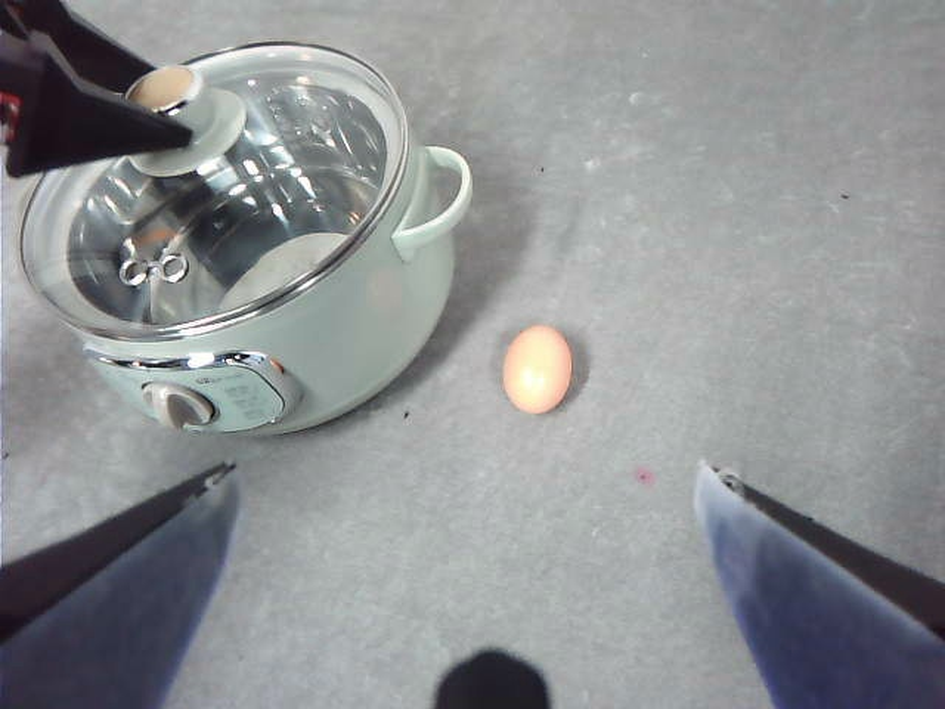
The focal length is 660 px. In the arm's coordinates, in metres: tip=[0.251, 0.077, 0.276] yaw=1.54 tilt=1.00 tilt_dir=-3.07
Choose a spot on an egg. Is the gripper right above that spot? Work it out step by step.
Egg: pixel (536, 370)
Spot straight below the gripper: (556, 695)
Error right in the image: about 0.001 m
Error up in the image: about 0.170 m
Image right, in the arm's axes = (cos(yaw), sin(yaw)) = (cos(1.54), sin(1.54)) = (0.031, 1.000)
Image up, in the arm's axes = (-sin(yaw), cos(yaw)) = (-1.000, 0.031)
Move = error right * image right + error up * image up = 0.001 * (0.031, 1.000) + 0.170 * (-1.000, 0.031) = (-0.170, 0.006) m
Target = tip + move = (0.251, 0.077) + (-0.170, 0.006) = (0.081, 0.083) m
Length of the move = sqrt((-0.170)^2 + 0.006^2) = 0.170 m
Lined up (within 0.02 m)? 0.170 >= 0.02, so no
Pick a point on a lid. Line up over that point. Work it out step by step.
Lid: pixel (169, 244)
Spot straight below the gripper: (556, 695)
Error right in the image: about -0.254 m
Error up in the image: about 0.280 m
Image right, in the arm's axes = (cos(yaw), sin(yaw)) = (cos(1.54), sin(1.54)) = (0.031, 1.000)
Image up, in the arm's axes = (-sin(yaw), cos(yaw)) = (-1.000, 0.031)
Move = error right * image right + error up * image up = -0.254 * (0.031, 1.000) + 0.280 * (-1.000, 0.031) = (-0.288, -0.245) m
Target = tip + move = (0.251, 0.077) + (-0.288, -0.245) = (-0.037, -0.168) m
Length of the move = sqrt((-0.288)^2 + (-0.245)^2) = 0.378 m
Lined up already (within 0.02 m)? 0.378 >= 0.02, so no
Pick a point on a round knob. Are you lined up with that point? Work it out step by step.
Round knob: pixel (179, 406)
Spot straight below the gripper: (556, 695)
Error right in the image: about -0.197 m
Error up in the image: about 0.135 m
Image right, in the arm's axes = (cos(yaw), sin(yaw)) = (cos(1.54), sin(1.54)) = (0.031, 1.000)
Image up, in the arm's axes = (-sin(yaw), cos(yaw)) = (-1.000, 0.031)
Move = error right * image right + error up * image up = -0.197 * (0.031, 1.000) + 0.135 * (-1.000, 0.031) = (-0.141, -0.193) m
Target = tip + move = (0.251, 0.077) + (-0.141, -0.193) = (0.110, -0.116) m
Length of the move = sqrt((-0.141)^2 + (-0.193)^2) = 0.239 m
Lined up (within 0.02 m)? 0.239 >= 0.02, so no
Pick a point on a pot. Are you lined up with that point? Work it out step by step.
Pot: pixel (247, 276)
Spot straight below the gripper: (556, 695)
Error right in the image: about -0.215 m
Error up in the image: about 0.283 m
Image right, in the arm's axes = (cos(yaw), sin(yaw)) = (cos(1.54), sin(1.54)) = (0.031, 1.000)
Image up, in the arm's axes = (-sin(yaw), cos(yaw)) = (-1.000, 0.031)
Move = error right * image right + error up * image up = -0.215 * (0.031, 1.000) + 0.283 * (-1.000, 0.031) = (-0.290, -0.206) m
Target = tip + move = (0.251, 0.077) + (-0.290, -0.206) = (-0.039, -0.129) m
Length of the move = sqrt((-0.290)^2 + (-0.206)^2) = 0.356 m
Lined up (within 0.02 m)? 0.356 >= 0.02, so no
